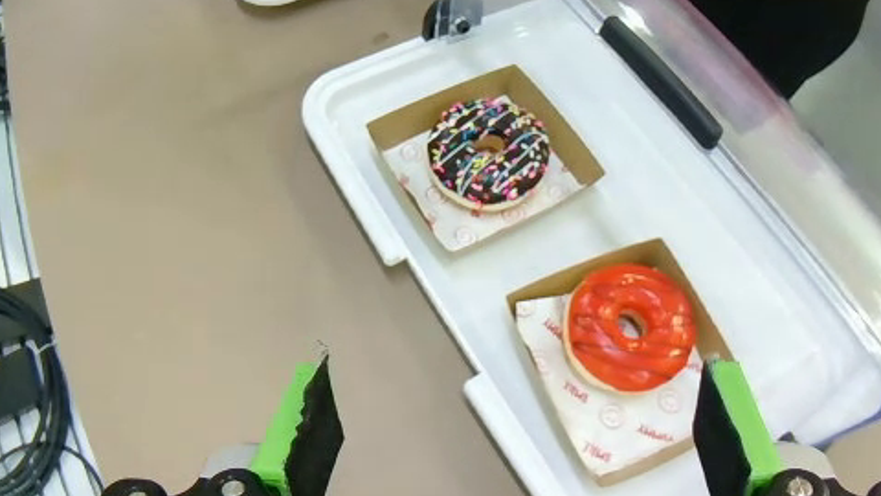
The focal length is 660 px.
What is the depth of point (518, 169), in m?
0.494
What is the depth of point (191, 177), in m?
0.497
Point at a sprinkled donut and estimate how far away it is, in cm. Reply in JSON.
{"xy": [487, 142], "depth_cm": 50.1}
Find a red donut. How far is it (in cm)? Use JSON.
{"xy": [621, 298], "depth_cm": 44.8}
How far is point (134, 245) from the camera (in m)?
0.460
